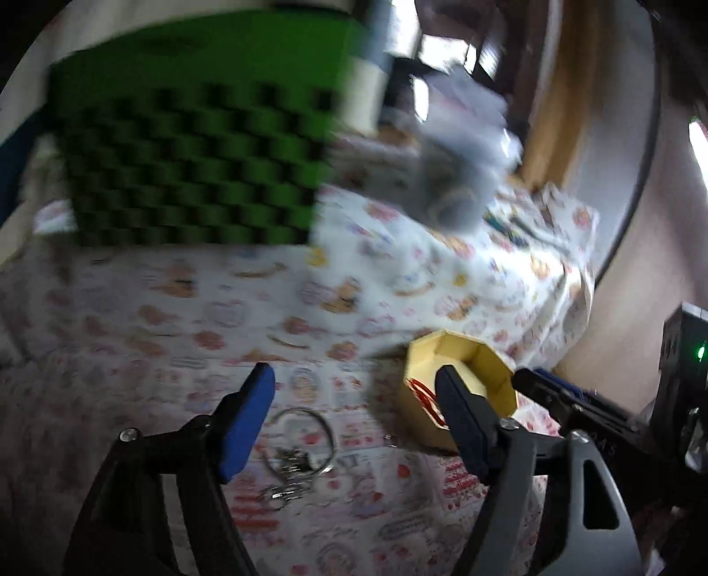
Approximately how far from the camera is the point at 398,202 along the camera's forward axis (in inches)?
9.74

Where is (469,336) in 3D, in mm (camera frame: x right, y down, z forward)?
(129, 45, 279)

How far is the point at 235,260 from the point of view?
17.4 cm

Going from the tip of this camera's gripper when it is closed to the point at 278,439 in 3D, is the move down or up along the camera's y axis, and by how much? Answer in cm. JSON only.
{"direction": "down", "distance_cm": 8.1}

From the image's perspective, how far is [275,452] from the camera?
0.183 metres

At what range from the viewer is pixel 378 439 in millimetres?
210

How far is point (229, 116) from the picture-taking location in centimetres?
9.6

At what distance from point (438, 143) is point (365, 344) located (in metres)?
0.193

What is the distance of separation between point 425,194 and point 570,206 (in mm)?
280

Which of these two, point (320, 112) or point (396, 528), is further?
point (396, 528)

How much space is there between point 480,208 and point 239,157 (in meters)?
0.194

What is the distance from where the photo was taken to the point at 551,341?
1.207 ft

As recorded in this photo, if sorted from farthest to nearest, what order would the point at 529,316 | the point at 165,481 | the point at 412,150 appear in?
the point at 529,316, the point at 412,150, the point at 165,481

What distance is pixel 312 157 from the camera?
0.121 metres

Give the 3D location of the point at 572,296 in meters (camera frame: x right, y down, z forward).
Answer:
(0.319, 0.001, 0.298)

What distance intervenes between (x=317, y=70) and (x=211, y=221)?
0.096 m

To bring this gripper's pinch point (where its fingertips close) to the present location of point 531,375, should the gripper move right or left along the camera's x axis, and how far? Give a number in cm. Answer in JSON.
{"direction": "right", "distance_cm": 12.8}

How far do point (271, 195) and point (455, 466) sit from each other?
25.4 cm

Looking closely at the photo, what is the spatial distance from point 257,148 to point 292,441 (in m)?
0.206

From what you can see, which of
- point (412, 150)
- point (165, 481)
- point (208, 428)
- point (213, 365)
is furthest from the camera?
point (412, 150)

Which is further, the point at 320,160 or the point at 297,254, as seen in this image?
the point at 297,254

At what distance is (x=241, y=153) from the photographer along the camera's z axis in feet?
0.363

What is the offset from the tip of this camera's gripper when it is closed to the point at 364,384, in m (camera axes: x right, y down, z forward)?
(0.012, 0.051, 0.122)

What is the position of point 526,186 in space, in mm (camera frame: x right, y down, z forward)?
(285, -179, 353)

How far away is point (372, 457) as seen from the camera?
7.68 inches

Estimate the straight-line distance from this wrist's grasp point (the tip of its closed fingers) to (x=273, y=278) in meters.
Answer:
0.096
